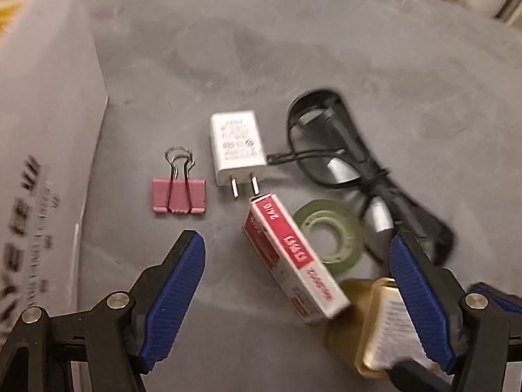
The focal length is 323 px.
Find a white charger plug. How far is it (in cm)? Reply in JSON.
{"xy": [237, 152], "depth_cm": 19.2}
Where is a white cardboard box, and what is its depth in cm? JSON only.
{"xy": [35, 130], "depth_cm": 10.5}
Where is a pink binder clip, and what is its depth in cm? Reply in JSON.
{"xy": [179, 196], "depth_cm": 18.1}
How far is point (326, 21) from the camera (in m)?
0.33
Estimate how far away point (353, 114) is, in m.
0.26
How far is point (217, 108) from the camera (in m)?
0.23
